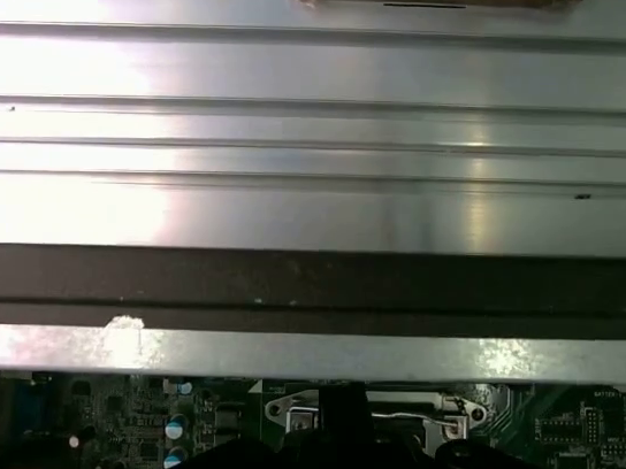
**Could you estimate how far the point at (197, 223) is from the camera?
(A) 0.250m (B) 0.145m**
A

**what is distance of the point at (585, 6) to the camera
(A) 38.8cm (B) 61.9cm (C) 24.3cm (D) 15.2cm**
C

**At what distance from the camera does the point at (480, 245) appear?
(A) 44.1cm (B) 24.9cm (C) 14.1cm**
B

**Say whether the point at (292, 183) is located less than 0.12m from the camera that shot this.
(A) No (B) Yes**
A

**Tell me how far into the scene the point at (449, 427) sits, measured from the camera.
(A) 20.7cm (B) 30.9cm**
A

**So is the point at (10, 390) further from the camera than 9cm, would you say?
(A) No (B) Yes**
B

